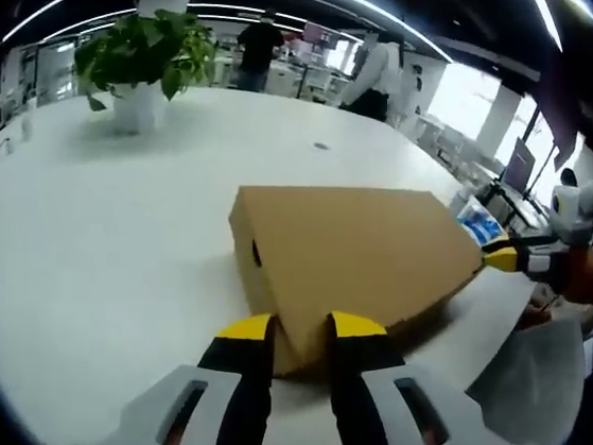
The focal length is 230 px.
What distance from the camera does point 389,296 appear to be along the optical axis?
140 millimetres

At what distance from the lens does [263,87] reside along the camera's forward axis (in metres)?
2.578

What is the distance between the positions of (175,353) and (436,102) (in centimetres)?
583.0

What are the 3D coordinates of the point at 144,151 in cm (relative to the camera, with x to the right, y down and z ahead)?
(-30.5, -13.9, 35.7)

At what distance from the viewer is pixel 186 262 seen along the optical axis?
0.224 m

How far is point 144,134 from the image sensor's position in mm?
407

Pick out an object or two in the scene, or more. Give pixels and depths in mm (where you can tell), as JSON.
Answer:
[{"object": "white table", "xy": [92, 239]}, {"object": "shoe box", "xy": [352, 255], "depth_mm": 158}]

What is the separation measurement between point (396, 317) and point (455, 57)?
622.0cm

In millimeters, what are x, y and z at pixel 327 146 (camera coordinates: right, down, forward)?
(84, -210, 588)

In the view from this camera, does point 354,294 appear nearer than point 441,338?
Yes

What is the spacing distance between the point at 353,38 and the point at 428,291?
23.408 ft

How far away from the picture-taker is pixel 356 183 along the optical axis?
18.32 inches

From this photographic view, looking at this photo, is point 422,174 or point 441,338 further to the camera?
point 422,174

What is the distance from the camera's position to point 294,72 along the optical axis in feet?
8.538

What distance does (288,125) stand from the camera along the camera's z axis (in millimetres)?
636

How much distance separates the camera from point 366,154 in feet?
2.070

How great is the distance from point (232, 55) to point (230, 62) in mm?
126

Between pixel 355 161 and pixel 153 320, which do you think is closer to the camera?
pixel 153 320
